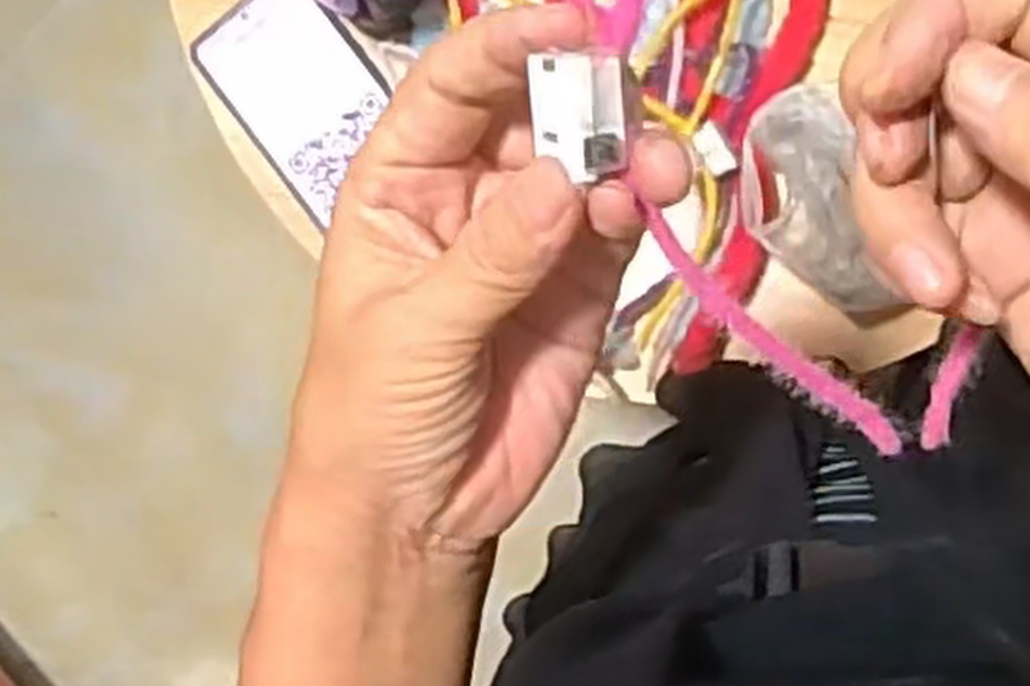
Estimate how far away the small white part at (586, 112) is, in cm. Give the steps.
Opposite edges: (580, 52), (580, 188)
True size: about 2.8 cm
Apparent size = 188 - 52 = 136 px
Focal length: about 1220 px
Depth = focal length * true size / apparent size = 1220 * 2.8 / 136 = 25.1 cm
